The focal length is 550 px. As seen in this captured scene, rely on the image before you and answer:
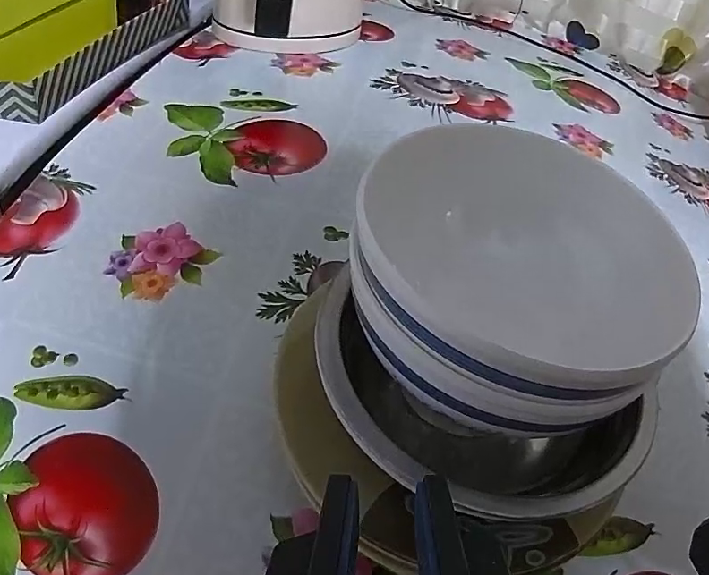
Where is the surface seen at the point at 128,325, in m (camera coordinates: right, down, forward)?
(-0.108, 0.016, 0.248)

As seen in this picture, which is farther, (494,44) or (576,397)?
(494,44)

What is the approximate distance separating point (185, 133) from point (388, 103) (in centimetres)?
15.8

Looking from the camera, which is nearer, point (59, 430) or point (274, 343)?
point (59, 430)

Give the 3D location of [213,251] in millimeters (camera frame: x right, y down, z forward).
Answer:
(-74, -20, 285)

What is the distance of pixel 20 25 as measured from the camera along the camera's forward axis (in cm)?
33.6

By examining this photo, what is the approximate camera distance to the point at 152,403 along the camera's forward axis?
0.222 metres

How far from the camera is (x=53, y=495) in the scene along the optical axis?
18.8 centimetres

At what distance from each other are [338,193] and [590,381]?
0.229 m

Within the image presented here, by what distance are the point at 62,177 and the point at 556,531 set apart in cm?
33.3

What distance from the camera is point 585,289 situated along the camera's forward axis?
148 millimetres

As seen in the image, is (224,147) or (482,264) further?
(224,147)

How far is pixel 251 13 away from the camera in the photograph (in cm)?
43.4

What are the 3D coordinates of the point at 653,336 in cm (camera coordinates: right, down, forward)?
(8.1, 1.2, 13.3)

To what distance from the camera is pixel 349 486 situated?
0.108 m

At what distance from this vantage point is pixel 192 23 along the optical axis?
52.0cm

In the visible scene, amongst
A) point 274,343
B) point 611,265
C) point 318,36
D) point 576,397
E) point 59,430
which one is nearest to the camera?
point 576,397

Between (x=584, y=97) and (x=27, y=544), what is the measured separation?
1.886ft

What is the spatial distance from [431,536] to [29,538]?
0.174m

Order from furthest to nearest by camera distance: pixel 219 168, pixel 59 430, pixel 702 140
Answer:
pixel 702 140 > pixel 219 168 > pixel 59 430

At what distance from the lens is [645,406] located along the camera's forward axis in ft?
0.578

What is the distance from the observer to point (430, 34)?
0.549 metres

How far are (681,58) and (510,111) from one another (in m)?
0.331
